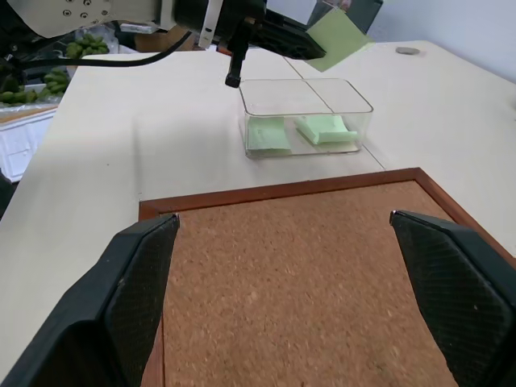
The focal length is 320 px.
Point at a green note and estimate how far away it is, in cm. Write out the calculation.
Pixel: (334, 32)
Endpoints: (315, 24), (344, 58)
Apparent span = sqrt((344 - 315)**2 + (58 - 24)**2) = 45 px
Physical span ~ 3.9 cm
Distance from the camera = focal length * physical span / apparent span = 320 * 3.9 / 45 = 27.7 cm
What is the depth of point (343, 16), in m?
0.264
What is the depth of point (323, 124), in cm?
38.7
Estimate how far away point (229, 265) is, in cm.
23.6
